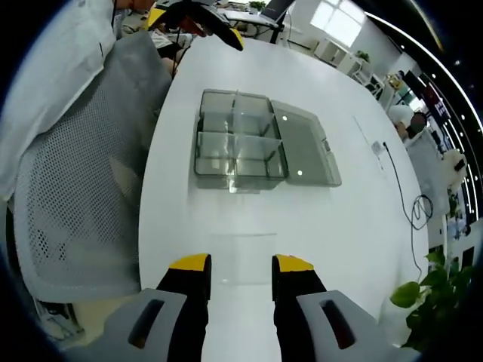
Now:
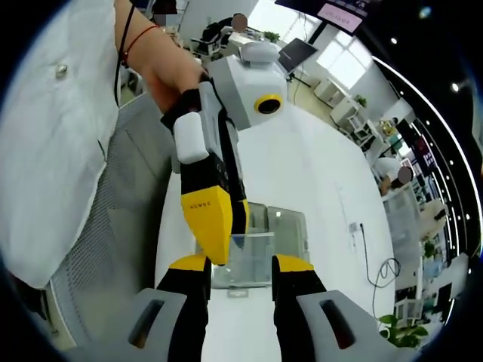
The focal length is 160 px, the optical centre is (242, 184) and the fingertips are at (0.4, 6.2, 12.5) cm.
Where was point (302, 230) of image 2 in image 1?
[318, 130]
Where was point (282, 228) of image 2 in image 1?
[293, 126]
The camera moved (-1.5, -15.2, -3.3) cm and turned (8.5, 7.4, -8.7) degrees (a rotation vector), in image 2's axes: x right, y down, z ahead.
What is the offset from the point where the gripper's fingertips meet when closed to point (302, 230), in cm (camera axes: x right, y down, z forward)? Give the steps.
Same point in image 1: (318, 130)
Lens distortion: too large to triangulate
Depth ≈ 35.1 cm
Right of the camera ≈ 14.3 cm
Down from the camera ≈ 11.0 cm
From the fingertips = (right, down, depth) - fingertips = (14.3, 11.0, 35.1) - (0.4, 6.2, 12.5) = (13.9, 4.8, 22.6) cm
Would closing now pinch that exact spot? no
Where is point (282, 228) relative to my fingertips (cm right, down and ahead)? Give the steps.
Same point in image 1: (293, 126)
Lens distortion: too large to triangulate
Depth ≈ 33.3 cm
Right of the camera ≈ 8.9 cm
Down from the camera ≈ 9.6 cm
From the fingertips = (right, down, depth) - fingertips = (8.9, 9.6, 33.3) - (0.4, 6.2, 12.5) = (8.5, 3.4, 20.8) cm
Would closing now pinch that exact spot? no
